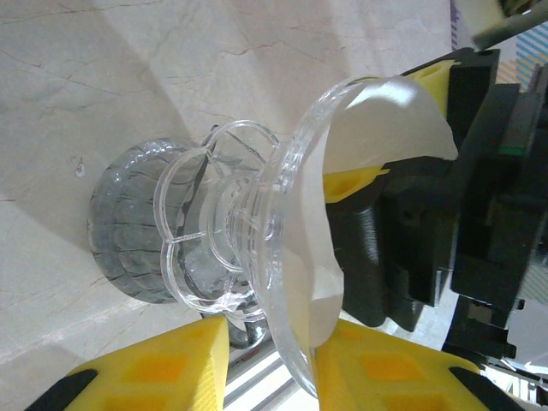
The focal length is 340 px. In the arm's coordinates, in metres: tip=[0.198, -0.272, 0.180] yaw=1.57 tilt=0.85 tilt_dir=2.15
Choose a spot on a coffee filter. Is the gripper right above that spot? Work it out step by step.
Coffee filter: at (384, 120)
Going straight down, the gripper lands at: (117, 267)
Offset right in the image ~ 0.040 m
Offset up in the image ~ 0.062 m
Image right, in the arm's axes = (cos(yaw), sin(yaw)) = (cos(1.57), sin(1.57)) = (0.001, 1.000)
Image up, in the arm's axes = (-sin(yaw), cos(yaw)) = (-1.000, 0.001)
Move = offset right * image right + offset up * image up = 0.040 * (0.001, 1.000) + 0.062 * (-1.000, 0.001) = (-0.062, 0.040) m
New position = tip + move = (0.198, -0.272) + (-0.062, 0.040) = (0.136, -0.232) m
Distance to move = sqrt((-0.062)**2 + 0.040**2) = 0.074 m
Lined up (within 0.02 m)? 0.074 >= 0.02, so no
